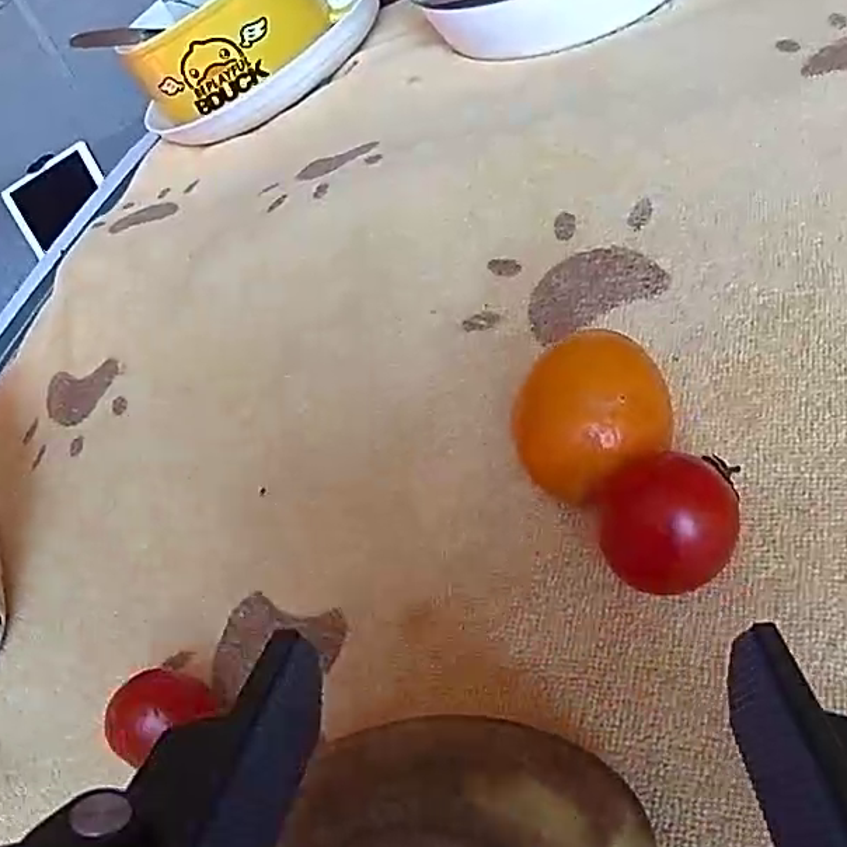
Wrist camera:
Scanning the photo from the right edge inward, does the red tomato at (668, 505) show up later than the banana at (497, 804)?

No

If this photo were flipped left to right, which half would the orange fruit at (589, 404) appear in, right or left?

Left

